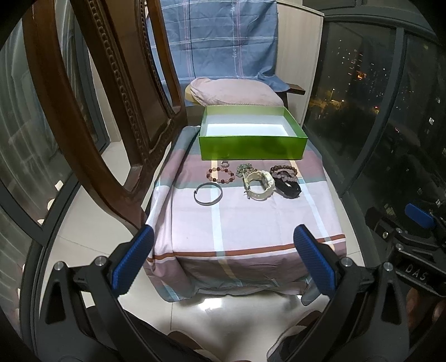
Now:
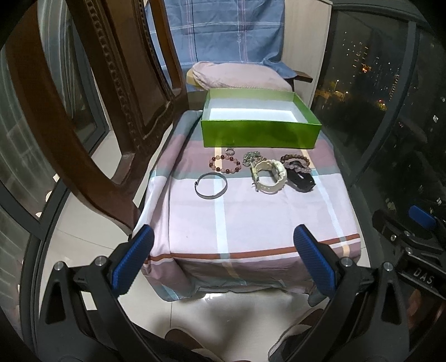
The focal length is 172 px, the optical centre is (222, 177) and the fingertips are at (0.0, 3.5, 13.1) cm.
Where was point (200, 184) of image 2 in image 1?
[199, 192]
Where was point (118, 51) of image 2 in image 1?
[123, 66]
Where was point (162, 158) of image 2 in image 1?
[165, 170]
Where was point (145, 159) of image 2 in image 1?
[151, 171]
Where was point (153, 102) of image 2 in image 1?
[156, 120]
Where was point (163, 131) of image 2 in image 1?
[165, 146]
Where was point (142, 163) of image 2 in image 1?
[148, 174]
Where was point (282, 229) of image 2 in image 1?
[271, 230]
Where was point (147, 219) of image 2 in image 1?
[153, 222]
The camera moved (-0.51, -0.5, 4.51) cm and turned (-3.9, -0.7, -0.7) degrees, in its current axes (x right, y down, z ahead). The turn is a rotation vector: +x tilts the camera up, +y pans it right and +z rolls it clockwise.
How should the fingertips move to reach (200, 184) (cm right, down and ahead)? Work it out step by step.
Same point in image 1: (199, 192)
Lens distortion: small
With the camera's turn undone = (199, 192) rotated by (3.9, 0.7, 0.7) degrees = (201, 180)
Shift in y = 180 - 184 = -4 px, too small to triangulate
Depth by eye ≈ 32.0 cm
Right of the camera = (x - centre x) × depth / focal length = (200 - 222) × 32.0 / 172 = -4.1 cm
Down from the camera = (y - centre y) × depth / focal length = (184 - 177) × 32.0 / 172 = 1.3 cm
From the fingertips = (right, down, depth) - fingertips = (-4.1, 1.3, 32.0) - (0.0, 3.5, 13.1) = (-4.1, -2.2, 18.9) cm
Is that point where the fingertips would close? no
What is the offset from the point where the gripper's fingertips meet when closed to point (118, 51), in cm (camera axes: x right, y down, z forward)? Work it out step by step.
Same point in image 1: (123, 66)
Lens distortion: too large to triangulate
Depth by eye ≈ 16.2 cm
Right of the camera ≈ -15.1 cm
Down from the camera ≈ -18.2 cm
From the fingertips = (right, down, depth) - fingertips = (-15.1, -18.2, 16.2) - (0.0, 3.5, 13.1) = (-15.1, -21.7, 3.1) cm
Is that point where the fingertips would close? no
